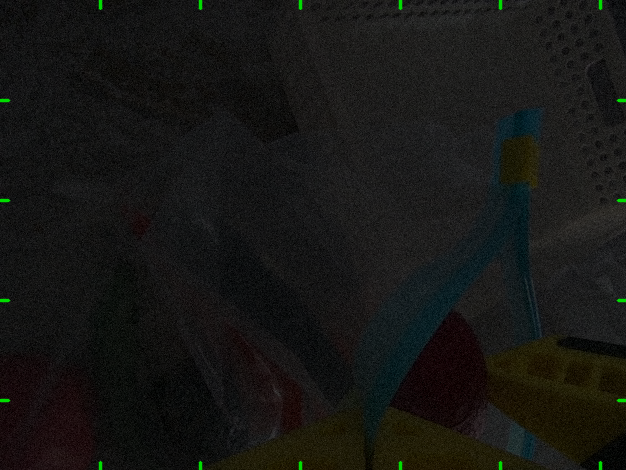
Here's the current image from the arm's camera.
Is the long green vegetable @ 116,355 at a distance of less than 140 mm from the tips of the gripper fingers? Nope.
